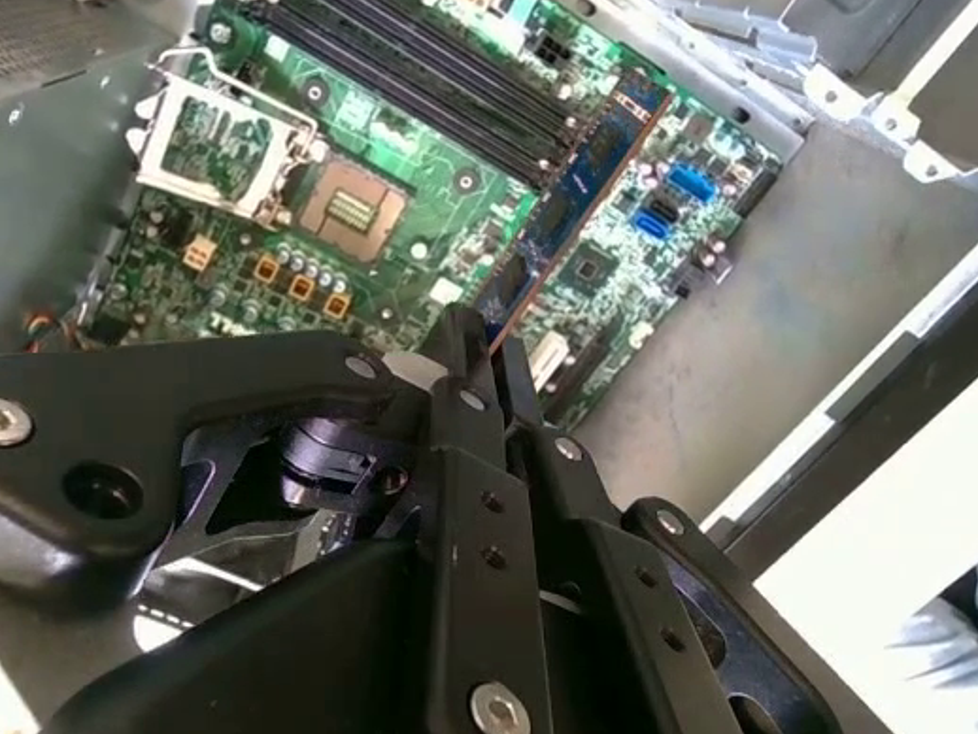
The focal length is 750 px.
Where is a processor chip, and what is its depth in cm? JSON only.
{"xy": [355, 212], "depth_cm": 34.1}
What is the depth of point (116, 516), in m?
0.071
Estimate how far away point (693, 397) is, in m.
0.324
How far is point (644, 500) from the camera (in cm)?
11.9
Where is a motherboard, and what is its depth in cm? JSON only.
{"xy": [376, 148], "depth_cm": 32.7}
